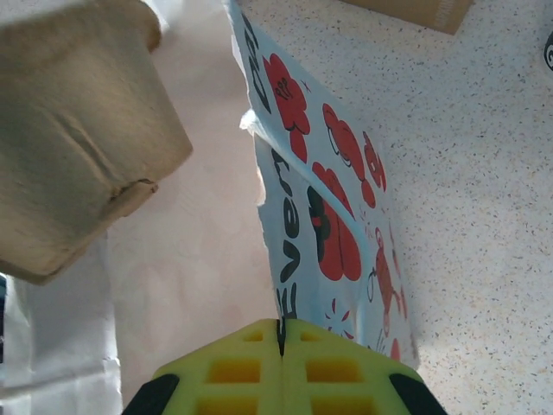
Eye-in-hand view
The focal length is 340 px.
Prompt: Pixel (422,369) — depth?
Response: ~13.0 in.

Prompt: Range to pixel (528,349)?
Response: ~12.2 in.

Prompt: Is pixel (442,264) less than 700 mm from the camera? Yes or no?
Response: Yes.

